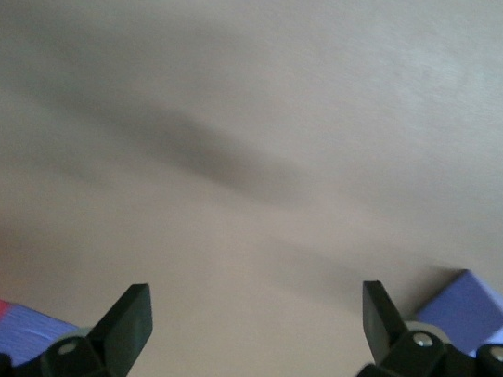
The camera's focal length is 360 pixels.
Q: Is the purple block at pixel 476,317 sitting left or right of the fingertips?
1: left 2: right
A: 2
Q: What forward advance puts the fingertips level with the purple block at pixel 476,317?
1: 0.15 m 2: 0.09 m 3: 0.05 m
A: 2
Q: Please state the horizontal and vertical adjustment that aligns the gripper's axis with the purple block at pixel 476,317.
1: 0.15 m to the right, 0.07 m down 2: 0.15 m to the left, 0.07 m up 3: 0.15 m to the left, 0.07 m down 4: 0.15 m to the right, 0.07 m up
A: 1
